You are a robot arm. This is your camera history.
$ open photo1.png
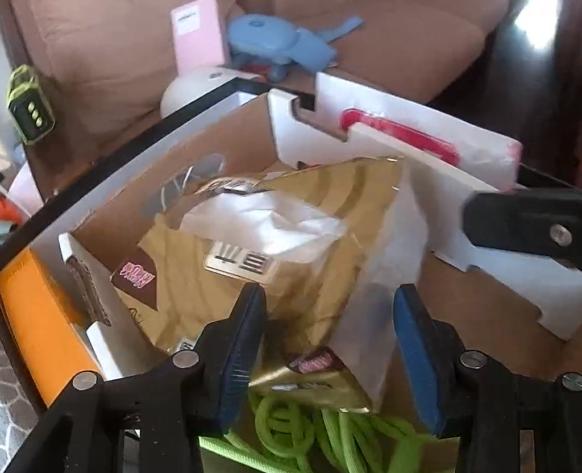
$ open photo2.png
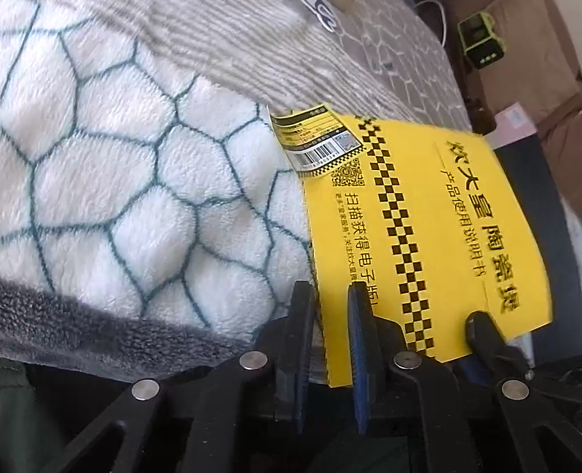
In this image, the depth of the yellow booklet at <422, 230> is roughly 5.9 inches.
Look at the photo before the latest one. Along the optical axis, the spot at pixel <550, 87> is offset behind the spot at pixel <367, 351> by 49.7 inches.
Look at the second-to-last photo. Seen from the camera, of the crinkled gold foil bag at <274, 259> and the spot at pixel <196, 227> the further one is the spot at pixel <196, 227>.
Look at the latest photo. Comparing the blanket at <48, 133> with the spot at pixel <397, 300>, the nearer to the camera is the blanket at <48, 133>.
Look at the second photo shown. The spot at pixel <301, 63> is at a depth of 6.9 inches.
